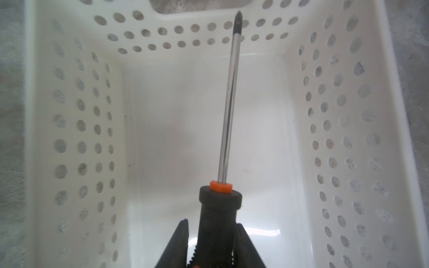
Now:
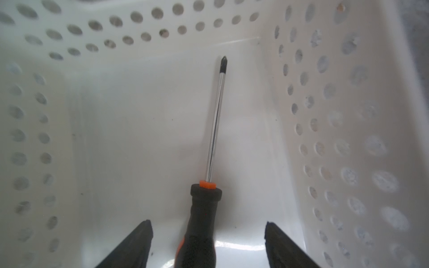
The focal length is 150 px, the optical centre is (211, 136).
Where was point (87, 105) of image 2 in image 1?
[140, 93]
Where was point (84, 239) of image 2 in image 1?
[130, 203]
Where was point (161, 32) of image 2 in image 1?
[209, 40]
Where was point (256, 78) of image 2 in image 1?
[279, 85]
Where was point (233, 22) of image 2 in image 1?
[267, 38]
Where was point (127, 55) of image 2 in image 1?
[177, 55]
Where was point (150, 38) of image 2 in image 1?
[199, 44]
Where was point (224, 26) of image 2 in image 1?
[259, 41]
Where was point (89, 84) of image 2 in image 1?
[142, 76]
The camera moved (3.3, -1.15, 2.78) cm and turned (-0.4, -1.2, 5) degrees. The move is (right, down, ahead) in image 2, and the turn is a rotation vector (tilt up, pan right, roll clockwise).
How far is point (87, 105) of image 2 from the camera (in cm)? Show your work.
In image 1: (140, 93)
Lens distortion: small
Without the rotation = (140, 93) rotated by (0.4, 1.2, -5) degrees = (140, 98)
Shift in x = 140 - 87 = 53 px
Pixels from centre = 140 - 211 = -71 px
Depth = (focal length * move right - pixels from centre * move ahead) / shift = (150 * 3.3 - (-71) * 2.78) / 53 = (495 - (-197.38)) / 53 = 692.38 / 53 = 13.1 cm
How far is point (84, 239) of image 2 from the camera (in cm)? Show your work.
In image 1: (130, 203)
Lens distortion: small, but non-square pixels can throw off triangulation
Depth ≈ 12.2 cm
